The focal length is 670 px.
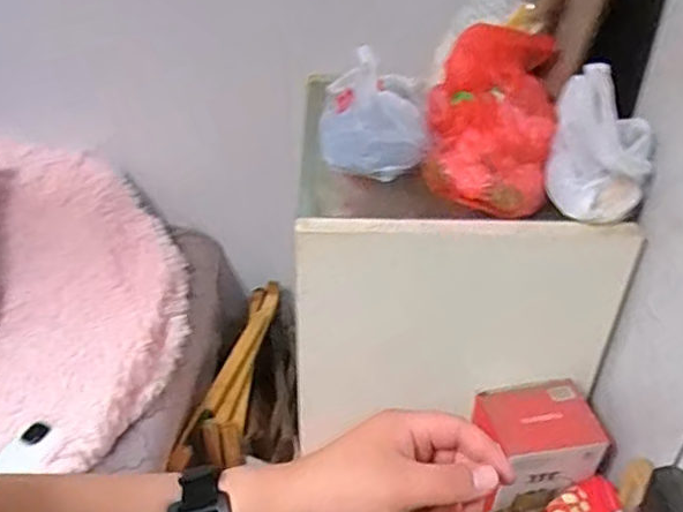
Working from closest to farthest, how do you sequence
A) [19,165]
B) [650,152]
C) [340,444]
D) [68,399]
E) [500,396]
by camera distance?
[340,444], [650,152], [500,396], [68,399], [19,165]

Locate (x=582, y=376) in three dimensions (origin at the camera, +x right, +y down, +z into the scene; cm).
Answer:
(40.0, 20.1, 112.0)

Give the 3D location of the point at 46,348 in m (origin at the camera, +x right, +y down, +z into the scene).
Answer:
(-0.636, 0.200, 1.419)

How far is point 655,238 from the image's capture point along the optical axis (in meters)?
0.979

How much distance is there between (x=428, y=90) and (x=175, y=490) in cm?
84.3

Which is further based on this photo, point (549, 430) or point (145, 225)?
point (145, 225)

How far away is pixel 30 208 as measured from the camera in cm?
163.4

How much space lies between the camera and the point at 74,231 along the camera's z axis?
1.615m

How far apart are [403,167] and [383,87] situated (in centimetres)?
12.9

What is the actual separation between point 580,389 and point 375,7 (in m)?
0.756

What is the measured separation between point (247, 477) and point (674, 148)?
2.581 ft

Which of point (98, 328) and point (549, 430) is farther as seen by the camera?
point (98, 328)

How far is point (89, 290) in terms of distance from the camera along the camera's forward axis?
1536mm

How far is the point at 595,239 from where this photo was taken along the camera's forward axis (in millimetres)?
983

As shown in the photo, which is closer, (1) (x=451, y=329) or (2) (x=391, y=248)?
(2) (x=391, y=248)

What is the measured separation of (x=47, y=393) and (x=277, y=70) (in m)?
0.762

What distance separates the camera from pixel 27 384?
1.296 meters

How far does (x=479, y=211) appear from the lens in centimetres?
99.7

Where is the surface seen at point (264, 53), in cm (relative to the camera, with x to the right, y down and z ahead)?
(-14.0, -36.9, 122.4)

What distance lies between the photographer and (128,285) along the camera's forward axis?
151.7 cm

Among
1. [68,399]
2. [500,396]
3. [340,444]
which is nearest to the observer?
[340,444]

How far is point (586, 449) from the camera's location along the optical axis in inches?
40.00

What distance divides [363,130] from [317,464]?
2.509ft
